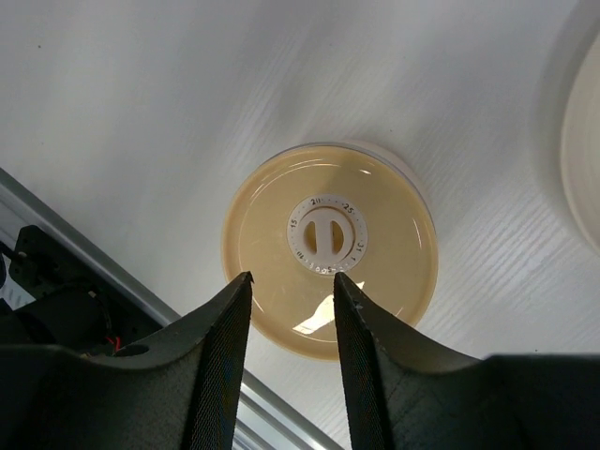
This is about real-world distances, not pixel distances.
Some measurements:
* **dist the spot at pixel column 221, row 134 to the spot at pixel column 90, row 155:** 0.131 meters
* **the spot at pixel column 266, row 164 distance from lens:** 0.184 meters
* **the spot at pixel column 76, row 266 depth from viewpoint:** 0.344 meters
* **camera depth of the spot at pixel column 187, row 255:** 0.310 meters
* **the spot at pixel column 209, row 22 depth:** 0.248 meters
